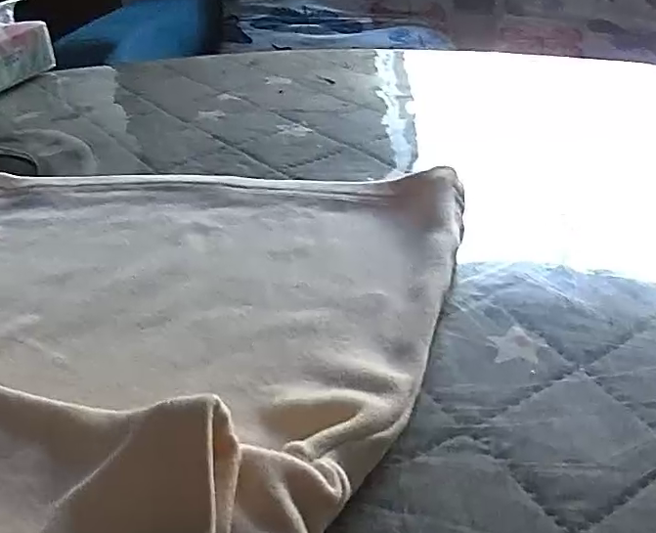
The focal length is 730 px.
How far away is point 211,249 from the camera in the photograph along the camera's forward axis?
32.9 cm

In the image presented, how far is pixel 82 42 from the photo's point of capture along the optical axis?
145.7cm

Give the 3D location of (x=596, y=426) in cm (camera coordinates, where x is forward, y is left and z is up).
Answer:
(23.1, -9.3, -4.9)

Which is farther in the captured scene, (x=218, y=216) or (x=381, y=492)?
(x=218, y=216)

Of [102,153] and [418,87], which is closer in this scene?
[102,153]

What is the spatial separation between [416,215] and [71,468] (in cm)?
20.2

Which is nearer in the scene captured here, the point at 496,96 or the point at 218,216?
the point at 218,216

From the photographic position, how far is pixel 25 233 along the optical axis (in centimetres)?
36.4

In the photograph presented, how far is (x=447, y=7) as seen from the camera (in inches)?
71.63

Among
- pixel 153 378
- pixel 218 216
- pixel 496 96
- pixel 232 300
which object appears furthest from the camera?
pixel 496 96

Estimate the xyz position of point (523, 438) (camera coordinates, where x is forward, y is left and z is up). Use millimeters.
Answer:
(227, -65, -53)

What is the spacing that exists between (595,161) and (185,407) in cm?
33.2

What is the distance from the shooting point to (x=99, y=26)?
1583mm

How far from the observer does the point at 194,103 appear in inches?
21.76

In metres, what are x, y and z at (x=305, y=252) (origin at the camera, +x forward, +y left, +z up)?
(0.322, 0.010, 0.006)

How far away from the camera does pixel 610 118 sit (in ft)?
1.609

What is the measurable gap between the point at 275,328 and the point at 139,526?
0.114 metres

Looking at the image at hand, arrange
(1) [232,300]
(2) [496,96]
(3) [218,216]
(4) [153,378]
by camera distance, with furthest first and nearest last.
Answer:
(2) [496,96]
(3) [218,216]
(1) [232,300]
(4) [153,378]

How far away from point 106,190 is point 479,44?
1.630 metres

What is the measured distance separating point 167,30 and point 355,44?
0.442 meters

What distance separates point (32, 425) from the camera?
0.210 m

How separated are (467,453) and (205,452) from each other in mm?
91

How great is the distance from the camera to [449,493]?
0.209 metres
